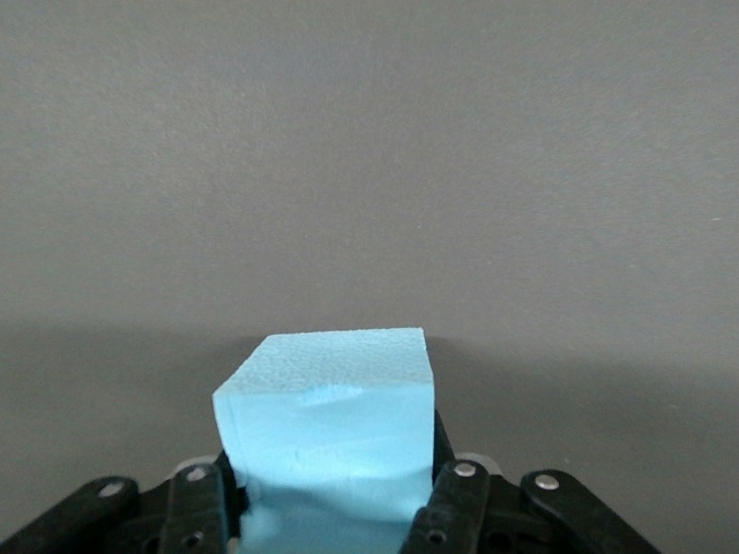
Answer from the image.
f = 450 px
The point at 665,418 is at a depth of 196 mm.
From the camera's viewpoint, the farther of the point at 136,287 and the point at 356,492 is the point at 136,287.
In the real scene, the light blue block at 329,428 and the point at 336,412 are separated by 5 mm, point to point.
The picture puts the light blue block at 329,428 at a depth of 118 mm.
